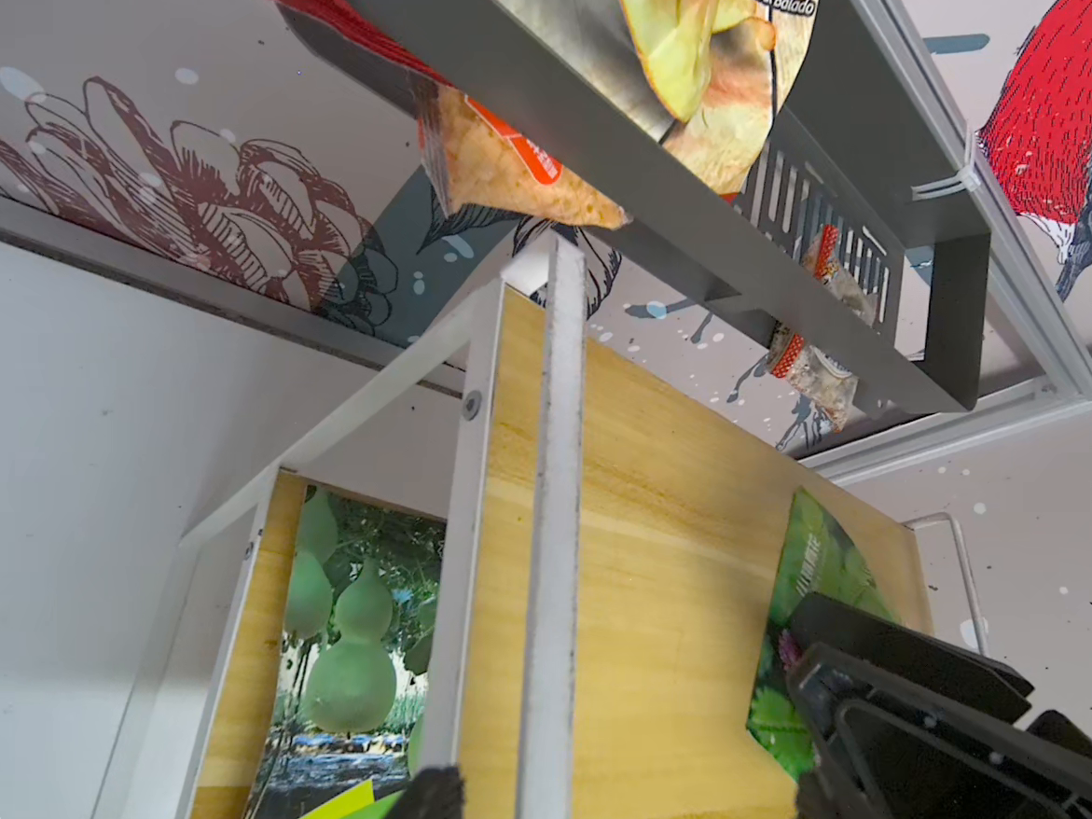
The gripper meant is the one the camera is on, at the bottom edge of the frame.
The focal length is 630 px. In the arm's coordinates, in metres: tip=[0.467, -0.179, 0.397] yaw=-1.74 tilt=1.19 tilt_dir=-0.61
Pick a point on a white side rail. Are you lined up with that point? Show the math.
White side rail: at (556, 562)
Spot straight below the gripper: (534, 793)
Gap right in the image ≈ 0.001 m
Gap up in the image ≈ 0.039 m
Image right, in the arm's axes = (cos(yaw), sin(yaw)) = (cos(-1.74), sin(-1.74)) = (-0.168, -0.986)
Image up, in the arm's axes = (-sin(yaw), cos(yaw)) = (0.986, -0.168)
Move = gap right * image right + gap up * image up = 0.001 * (-0.168, -0.986) + 0.039 * (0.986, -0.168) = (0.038, -0.008) m
Target = tip + move = (0.467, -0.179) + (0.038, -0.008) = (0.505, -0.187) m
Distance to move = sqrt(0.038^2 + (-0.008)^2) = 0.039 m
Lined up (within 0.02 m)? 0.039 >= 0.02, so no
